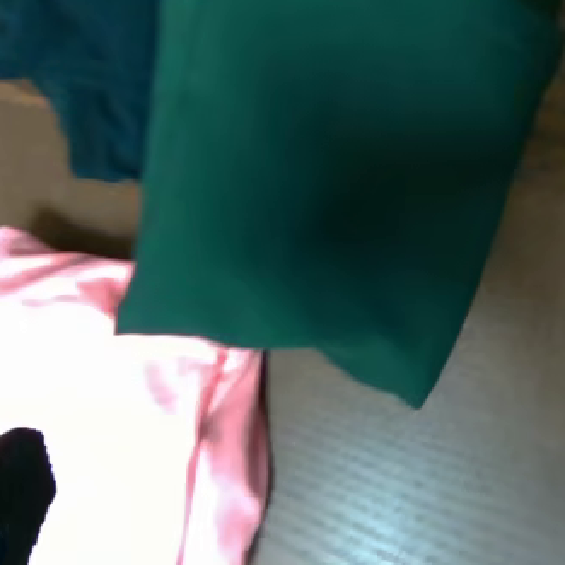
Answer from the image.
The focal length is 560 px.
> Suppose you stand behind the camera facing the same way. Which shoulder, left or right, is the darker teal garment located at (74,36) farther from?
right
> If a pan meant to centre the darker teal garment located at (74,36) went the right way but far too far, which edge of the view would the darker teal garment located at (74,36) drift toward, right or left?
right
